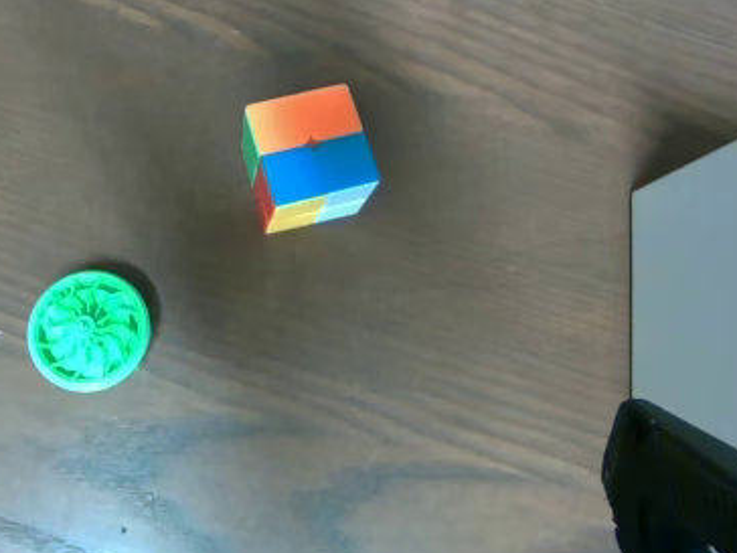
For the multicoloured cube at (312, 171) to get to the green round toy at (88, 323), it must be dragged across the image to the left.
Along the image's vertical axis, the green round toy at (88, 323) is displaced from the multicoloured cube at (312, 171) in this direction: down.
